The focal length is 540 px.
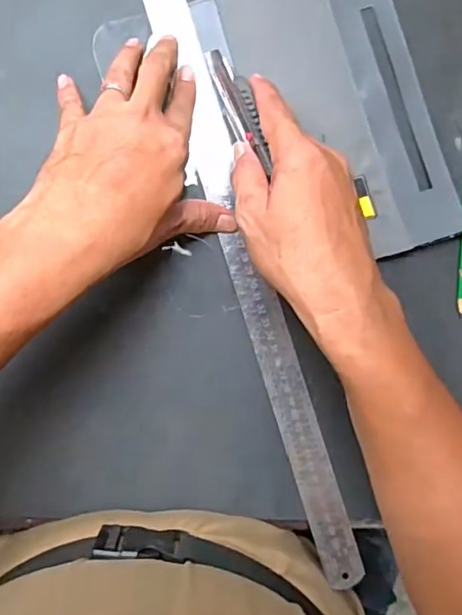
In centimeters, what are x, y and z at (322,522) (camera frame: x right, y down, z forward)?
(6.6, 15.4, 41.0)

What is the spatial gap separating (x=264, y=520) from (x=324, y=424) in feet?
0.269

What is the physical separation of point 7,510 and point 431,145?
404mm

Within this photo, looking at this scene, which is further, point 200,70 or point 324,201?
point 200,70

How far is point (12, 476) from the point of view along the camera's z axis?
396 mm

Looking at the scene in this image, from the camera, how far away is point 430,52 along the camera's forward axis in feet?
1.289

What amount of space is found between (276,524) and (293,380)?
10.7cm

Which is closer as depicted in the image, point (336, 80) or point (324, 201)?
point (324, 201)

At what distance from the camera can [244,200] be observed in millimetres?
323

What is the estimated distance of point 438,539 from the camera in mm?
319

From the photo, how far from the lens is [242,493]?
15.80 inches

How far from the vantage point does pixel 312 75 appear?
0.387 metres

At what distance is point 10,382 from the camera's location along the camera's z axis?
39.6 centimetres

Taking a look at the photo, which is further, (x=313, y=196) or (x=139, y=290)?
(x=139, y=290)

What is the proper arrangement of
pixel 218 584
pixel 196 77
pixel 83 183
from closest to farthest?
pixel 83 183
pixel 218 584
pixel 196 77

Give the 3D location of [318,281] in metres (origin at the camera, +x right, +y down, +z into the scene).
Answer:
(0.048, -0.015, 0.299)

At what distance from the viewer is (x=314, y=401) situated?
402 mm

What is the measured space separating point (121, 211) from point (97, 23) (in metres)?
0.178

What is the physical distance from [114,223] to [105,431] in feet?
0.589

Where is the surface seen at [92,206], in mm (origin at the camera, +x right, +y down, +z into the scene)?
(-73, -54, 280)

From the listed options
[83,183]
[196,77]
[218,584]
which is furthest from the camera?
[196,77]

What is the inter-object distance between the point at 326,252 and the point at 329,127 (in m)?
0.139

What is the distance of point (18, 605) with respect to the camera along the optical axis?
1.027ft
